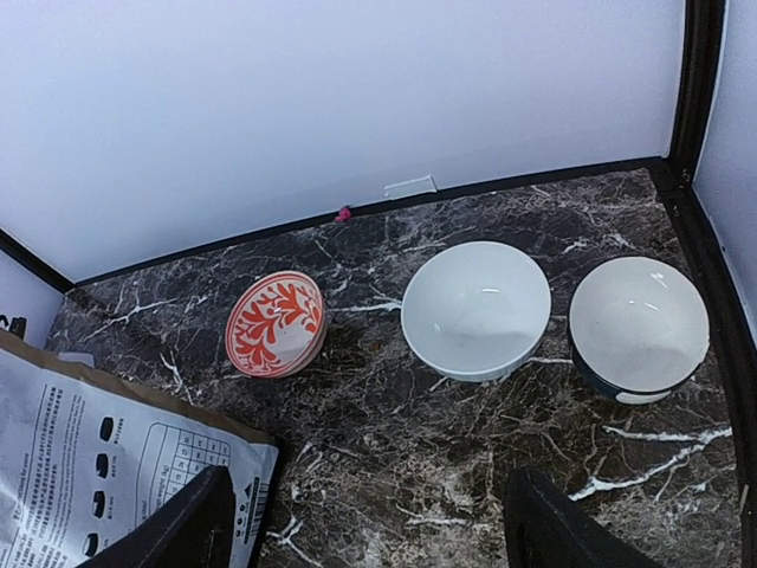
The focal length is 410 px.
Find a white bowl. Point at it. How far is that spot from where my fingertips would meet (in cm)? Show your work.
Where the fingertips would meet: at (368, 490), depth: about 9.4 cm
White bowl: at (476, 310), depth: about 34.4 cm
Ahead = object depth - fingertip depth = 34.4 - 9.4 = 25.0 cm
Right of the fingertips: about 9.4 cm
Down from the fingertips: about -3.0 cm
Total distance = sqrt(ahead^2 + right^2 + down^2) = sqrt(25.0^2 + 9.4^2 + (-3.0)^2) = 26.9 cm
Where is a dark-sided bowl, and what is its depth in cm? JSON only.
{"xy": [639, 326], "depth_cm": 25.9}
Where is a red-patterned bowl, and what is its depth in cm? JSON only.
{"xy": [276, 323], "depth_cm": 43.5}
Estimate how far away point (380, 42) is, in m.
0.34
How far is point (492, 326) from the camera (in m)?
0.34
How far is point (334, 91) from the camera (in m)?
0.39
